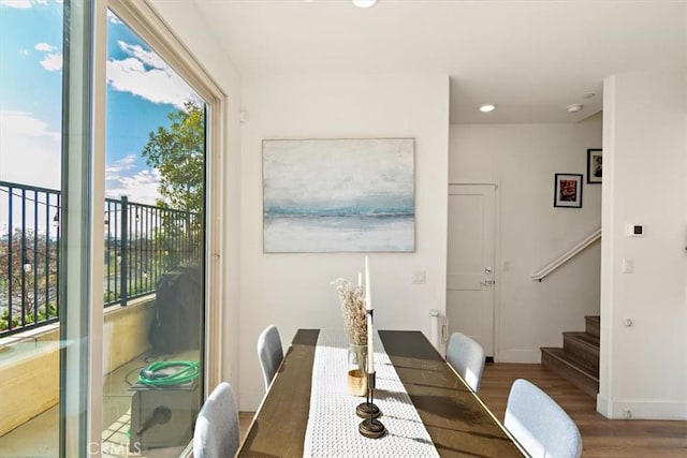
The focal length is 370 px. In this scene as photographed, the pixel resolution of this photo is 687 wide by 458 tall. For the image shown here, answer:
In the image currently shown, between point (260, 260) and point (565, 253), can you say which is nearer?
point (260, 260)

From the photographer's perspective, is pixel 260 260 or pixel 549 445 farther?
pixel 260 260

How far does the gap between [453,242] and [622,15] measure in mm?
2517

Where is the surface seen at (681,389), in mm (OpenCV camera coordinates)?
(2615, 1247, 2846)

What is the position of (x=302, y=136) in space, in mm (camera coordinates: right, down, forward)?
(-329, -735, 2924)

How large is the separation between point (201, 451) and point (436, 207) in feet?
7.66

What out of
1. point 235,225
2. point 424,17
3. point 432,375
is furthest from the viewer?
point 235,225

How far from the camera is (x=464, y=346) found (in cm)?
188

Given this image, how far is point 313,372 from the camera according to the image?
164cm

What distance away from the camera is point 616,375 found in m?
2.85

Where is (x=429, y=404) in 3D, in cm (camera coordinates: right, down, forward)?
(31, 64, 133)

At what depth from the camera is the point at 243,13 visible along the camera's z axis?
2115 millimetres

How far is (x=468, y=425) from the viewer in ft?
3.89

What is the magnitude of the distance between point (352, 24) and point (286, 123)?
0.97 meters

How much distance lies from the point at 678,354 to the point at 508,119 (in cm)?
257

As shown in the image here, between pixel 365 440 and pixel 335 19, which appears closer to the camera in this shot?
pixel 365 440

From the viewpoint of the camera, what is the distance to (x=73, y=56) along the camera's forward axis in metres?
1.23

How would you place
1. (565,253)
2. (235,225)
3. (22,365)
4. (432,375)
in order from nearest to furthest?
1. (22,365)
2. (432,375)
3. (235,225)
4. (565,253)

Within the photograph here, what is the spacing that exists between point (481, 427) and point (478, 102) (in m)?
3.07

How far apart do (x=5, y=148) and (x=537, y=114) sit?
4.16m

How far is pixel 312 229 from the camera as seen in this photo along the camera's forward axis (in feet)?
9.45

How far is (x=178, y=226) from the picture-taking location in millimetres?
2100

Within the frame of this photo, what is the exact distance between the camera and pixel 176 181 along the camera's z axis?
6.75 ft
